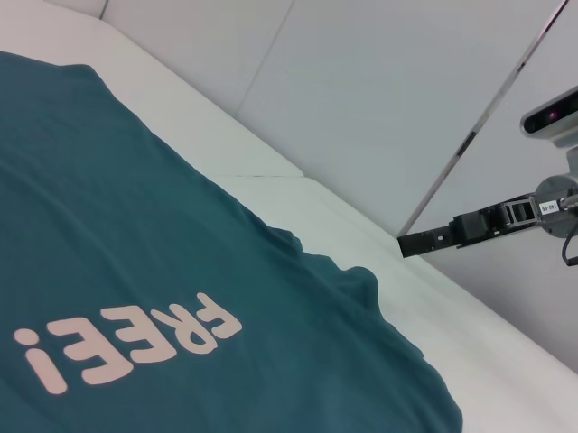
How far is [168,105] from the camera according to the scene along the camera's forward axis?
855 millimetres

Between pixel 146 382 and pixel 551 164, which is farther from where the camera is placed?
pixel 551 164

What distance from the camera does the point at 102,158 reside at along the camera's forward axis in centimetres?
56.8

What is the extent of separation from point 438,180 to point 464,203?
0.052 m

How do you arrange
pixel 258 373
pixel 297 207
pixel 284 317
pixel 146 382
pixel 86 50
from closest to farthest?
pixel 146 382 < pixel 258 373 < pixel 284 317 < pixel 297 207 < pixel 86 50

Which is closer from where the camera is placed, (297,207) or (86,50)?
(297,207)

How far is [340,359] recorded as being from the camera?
1.527 feet

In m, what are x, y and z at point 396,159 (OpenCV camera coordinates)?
(0.180, -0.097, 0.876)

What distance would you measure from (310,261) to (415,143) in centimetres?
35.5

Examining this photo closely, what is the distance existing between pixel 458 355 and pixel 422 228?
0.971 ft

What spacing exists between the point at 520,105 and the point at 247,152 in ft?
1.320

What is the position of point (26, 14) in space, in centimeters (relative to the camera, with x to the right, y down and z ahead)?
(-40.3, -32.4, 87.5)

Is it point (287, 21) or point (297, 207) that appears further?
point (287, 21)

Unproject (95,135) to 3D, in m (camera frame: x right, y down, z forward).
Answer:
(-0.204, -0.092, 0.604)

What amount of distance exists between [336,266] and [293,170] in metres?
0.326

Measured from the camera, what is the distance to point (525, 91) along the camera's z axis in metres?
0.772

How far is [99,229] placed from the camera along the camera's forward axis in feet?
1.475

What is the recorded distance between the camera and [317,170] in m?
0.947

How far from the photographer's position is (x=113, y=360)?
1.095ft

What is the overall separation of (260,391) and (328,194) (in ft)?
1.816

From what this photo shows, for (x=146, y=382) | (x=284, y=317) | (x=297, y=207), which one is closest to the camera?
(x=146, y=382)

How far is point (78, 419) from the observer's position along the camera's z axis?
284 millimetres

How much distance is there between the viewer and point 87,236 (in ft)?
1.415
